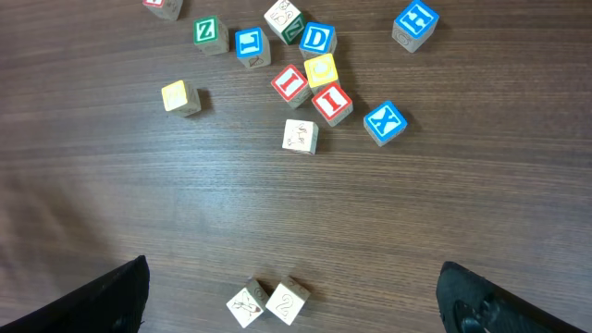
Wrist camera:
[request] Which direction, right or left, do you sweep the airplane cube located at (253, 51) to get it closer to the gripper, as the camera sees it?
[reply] right
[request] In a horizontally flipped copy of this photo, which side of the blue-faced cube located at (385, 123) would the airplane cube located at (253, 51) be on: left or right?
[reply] right
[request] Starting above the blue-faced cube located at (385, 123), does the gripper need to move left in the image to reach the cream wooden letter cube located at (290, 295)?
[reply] yes
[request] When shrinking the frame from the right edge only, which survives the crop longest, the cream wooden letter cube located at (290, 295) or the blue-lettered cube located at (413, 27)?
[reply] the cream wooden letter cube
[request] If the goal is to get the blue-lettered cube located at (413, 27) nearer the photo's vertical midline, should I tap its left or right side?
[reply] right
